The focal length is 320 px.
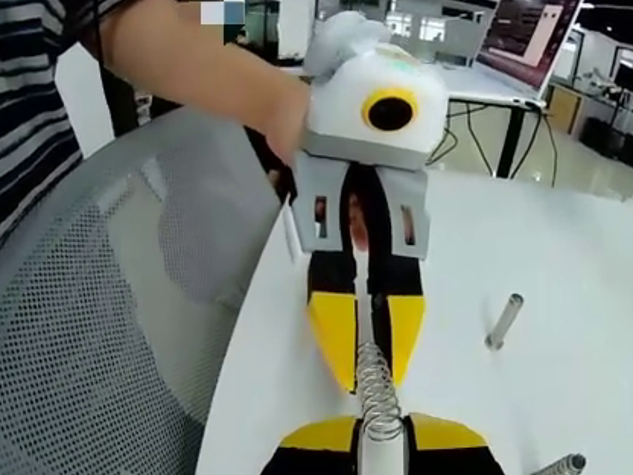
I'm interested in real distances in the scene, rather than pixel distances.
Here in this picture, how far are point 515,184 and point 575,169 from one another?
3.42 m

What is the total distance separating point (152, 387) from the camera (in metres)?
0.21

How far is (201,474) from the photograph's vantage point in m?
0.17

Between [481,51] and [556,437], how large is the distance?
33.00 inches

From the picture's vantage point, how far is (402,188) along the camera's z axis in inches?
7.33

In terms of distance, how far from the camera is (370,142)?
0.17 metres

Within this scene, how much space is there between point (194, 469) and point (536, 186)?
0.65 meters

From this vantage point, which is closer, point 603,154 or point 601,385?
point 601,385

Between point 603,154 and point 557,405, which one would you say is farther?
point 603,154

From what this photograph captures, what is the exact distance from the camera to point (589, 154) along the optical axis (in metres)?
3.23

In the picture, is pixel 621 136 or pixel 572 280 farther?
pixel 621 136

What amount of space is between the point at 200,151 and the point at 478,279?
332mm

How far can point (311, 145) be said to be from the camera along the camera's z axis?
17.6 cm

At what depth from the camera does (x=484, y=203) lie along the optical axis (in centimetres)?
43.1

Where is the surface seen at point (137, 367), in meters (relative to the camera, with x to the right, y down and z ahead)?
(-0.140, 0.091, 0.203)

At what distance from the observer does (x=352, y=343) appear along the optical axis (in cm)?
14.3

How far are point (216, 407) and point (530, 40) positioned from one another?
74.9 centimetres

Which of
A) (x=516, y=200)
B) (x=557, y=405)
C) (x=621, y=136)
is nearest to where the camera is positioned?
(x=557, y=405)

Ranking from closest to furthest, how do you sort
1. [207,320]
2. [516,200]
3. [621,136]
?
[207,320] < [516,200] < [621,136]

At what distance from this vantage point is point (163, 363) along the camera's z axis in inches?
8.86

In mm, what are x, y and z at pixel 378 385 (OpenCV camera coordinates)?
(26, 65, 128)

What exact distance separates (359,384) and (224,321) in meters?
0.20

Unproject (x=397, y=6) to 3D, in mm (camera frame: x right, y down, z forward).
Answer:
(1103, -3828, 4166)
